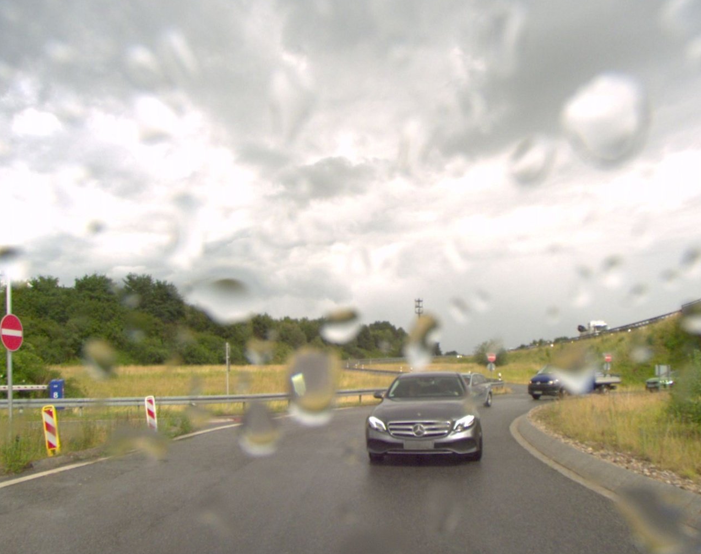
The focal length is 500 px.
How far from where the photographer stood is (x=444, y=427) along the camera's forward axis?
729 cm

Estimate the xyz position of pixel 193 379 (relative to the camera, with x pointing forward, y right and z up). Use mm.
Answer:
(48379, -15339, -10179)

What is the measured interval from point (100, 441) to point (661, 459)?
11108 mm

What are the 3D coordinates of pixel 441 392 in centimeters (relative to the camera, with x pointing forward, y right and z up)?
(1105, 208, -264)

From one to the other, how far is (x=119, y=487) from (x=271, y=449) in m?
3.69

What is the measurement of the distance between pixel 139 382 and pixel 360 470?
137 feet

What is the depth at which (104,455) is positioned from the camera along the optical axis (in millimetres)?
9768

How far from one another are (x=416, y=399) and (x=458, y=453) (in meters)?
2.73

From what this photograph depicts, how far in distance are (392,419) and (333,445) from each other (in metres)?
3.22

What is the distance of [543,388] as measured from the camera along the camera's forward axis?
78.8 feet

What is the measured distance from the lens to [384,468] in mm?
7814

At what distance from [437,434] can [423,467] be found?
68 centimetres

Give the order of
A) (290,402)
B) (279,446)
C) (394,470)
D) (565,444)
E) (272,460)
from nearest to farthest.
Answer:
1. (394,470)
2. (565,444)
3. (272,460)
4. (279,446)
5. (290,402)

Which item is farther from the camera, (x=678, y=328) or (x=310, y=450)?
(x=678, y=328)

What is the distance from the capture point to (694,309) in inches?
1856

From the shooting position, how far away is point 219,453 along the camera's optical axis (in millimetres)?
9979

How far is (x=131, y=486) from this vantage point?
7.17 metres

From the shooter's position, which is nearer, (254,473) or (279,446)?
(254,473)

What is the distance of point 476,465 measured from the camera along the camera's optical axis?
301 inches

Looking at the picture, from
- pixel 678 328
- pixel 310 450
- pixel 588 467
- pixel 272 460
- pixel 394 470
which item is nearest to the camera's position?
pixel 588 467

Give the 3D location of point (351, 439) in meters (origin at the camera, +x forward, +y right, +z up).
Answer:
(11.50, 0.04, -3.88)

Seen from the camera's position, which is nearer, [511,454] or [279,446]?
[511,454]

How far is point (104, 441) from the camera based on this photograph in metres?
11.2
